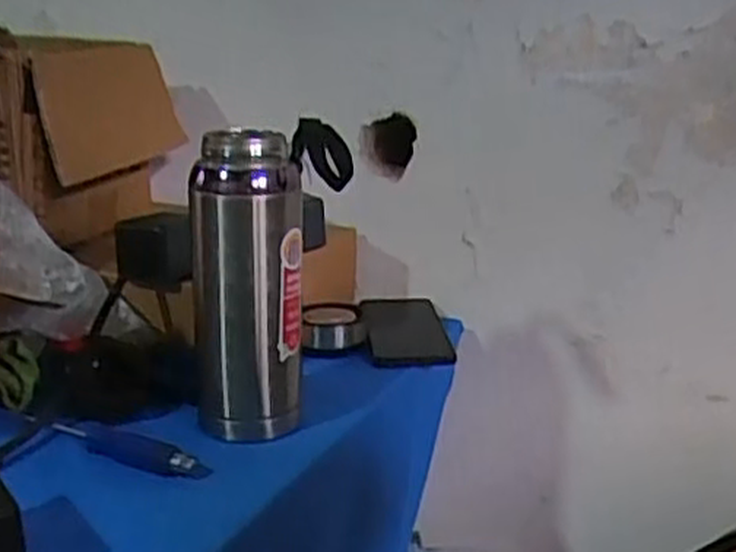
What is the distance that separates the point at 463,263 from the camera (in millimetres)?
931

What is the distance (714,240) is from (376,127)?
351mm

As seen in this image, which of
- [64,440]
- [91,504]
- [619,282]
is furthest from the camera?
[619,282]

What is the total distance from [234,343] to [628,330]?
0.419 meters

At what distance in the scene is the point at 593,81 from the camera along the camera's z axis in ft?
2.675

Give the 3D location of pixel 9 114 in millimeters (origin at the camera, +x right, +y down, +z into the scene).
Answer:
(-302, -136, 774)

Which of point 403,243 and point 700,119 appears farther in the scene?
point 403,243

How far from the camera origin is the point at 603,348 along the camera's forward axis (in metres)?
0.882

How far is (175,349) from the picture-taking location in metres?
0.769

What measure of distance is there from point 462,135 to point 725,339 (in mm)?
326

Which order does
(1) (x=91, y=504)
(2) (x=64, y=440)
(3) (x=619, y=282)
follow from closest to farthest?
(1) (x=91, y=504), (2) (x=64, y=440), (3) (x=619, y=282)

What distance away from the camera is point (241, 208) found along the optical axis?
61.9 centimetres

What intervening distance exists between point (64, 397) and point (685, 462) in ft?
1.922

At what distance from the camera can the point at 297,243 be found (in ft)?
2.102

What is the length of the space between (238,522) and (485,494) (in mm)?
435

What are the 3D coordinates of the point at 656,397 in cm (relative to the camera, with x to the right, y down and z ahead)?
(28.2, 11.9, 87.1)

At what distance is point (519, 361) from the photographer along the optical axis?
0.917m

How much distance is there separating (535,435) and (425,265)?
0.207 meters

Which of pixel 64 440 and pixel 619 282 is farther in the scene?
pixel 619 282

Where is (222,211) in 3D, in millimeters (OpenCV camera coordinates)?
(-99, -44, 619)

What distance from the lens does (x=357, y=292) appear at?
95.9 centimetres

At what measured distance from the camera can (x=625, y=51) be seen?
2.608 feet
